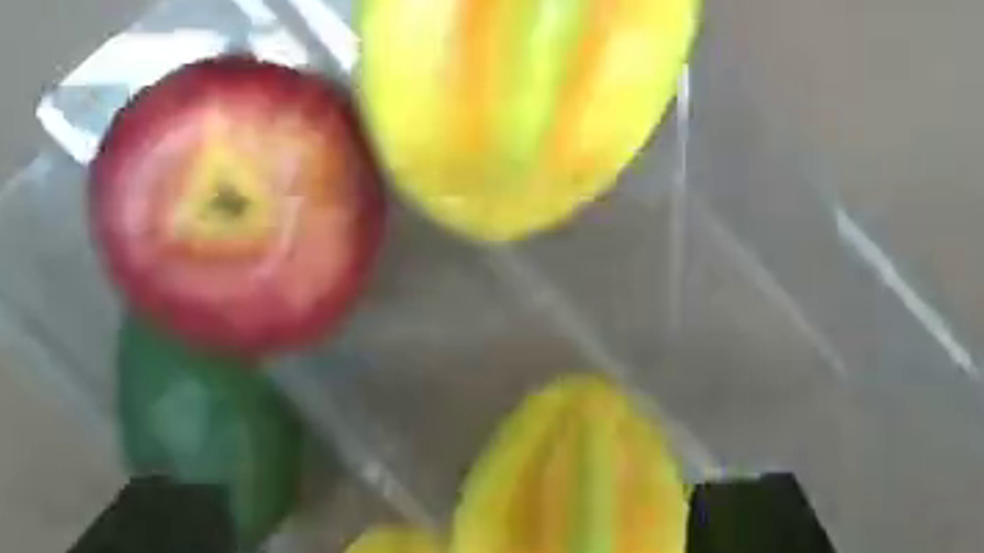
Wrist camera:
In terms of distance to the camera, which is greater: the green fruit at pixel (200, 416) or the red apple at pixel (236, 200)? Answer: the green fruit
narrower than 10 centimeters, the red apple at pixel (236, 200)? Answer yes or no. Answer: yes
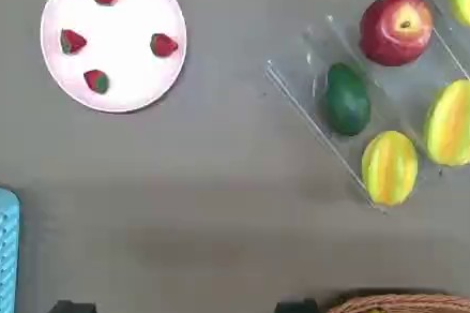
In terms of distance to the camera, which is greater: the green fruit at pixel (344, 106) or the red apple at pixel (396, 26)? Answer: the green fruit
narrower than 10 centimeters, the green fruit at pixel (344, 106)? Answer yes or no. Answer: yes
